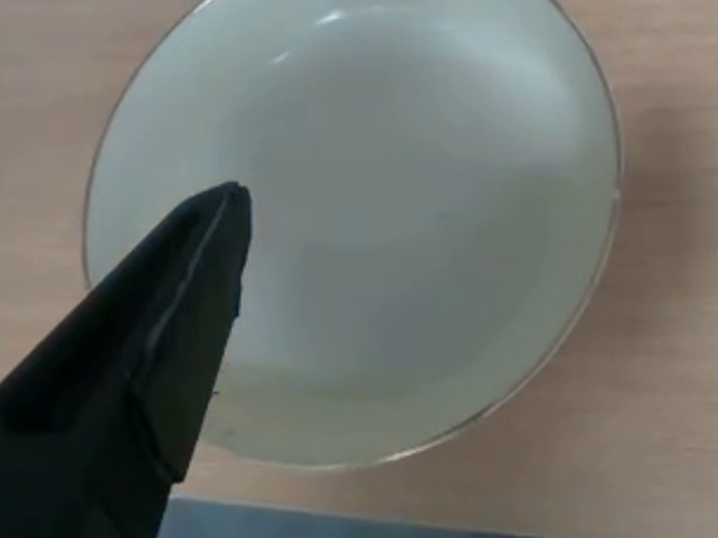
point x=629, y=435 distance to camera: 7.7 in
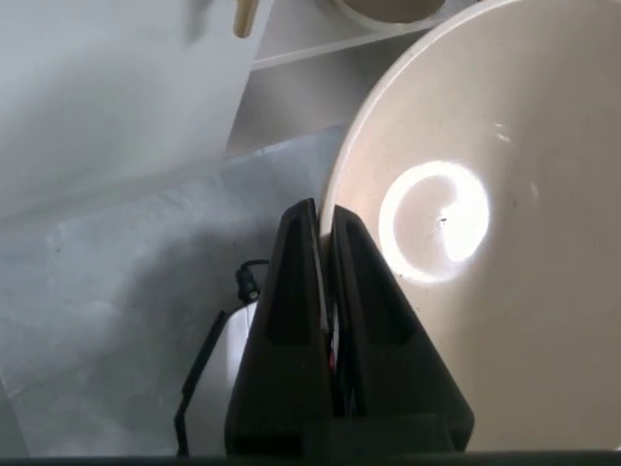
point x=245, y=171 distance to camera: 33.1 in
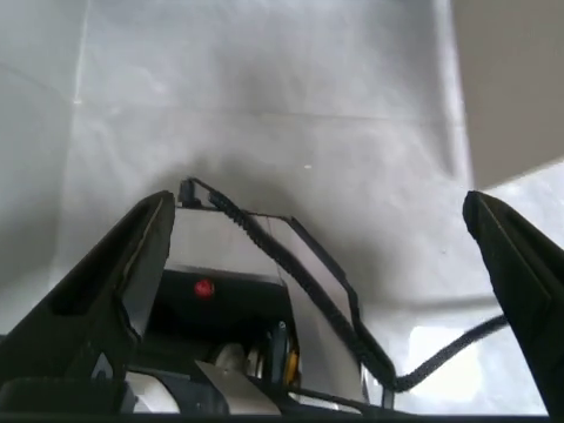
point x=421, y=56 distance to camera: 31.1 in
